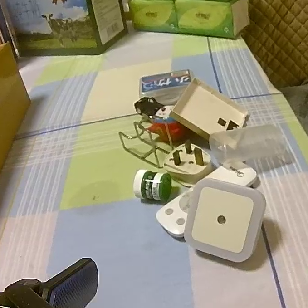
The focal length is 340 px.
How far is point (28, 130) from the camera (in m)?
0.502
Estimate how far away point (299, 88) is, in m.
0.884
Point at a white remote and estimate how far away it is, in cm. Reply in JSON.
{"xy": [174, 214], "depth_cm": 33.3}
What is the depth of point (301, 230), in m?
0.323
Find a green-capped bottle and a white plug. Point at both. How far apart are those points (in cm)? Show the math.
Green-capped bottle: at (154, 186), depth: about 34.9 cm
White plug: at (188, 160), depth: about 38.3 cm
Gap in the image plane: about 4.4 cm
Depth gap = 38.3 - 34.9 = 3.4 cm
Distance = sqrt(gap in the image plane^2 + depth gap^2) = sqrt(4.4^2 + 3.4^2) = 5.6 cm
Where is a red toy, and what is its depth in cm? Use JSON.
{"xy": [166, 127], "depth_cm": 40.9}
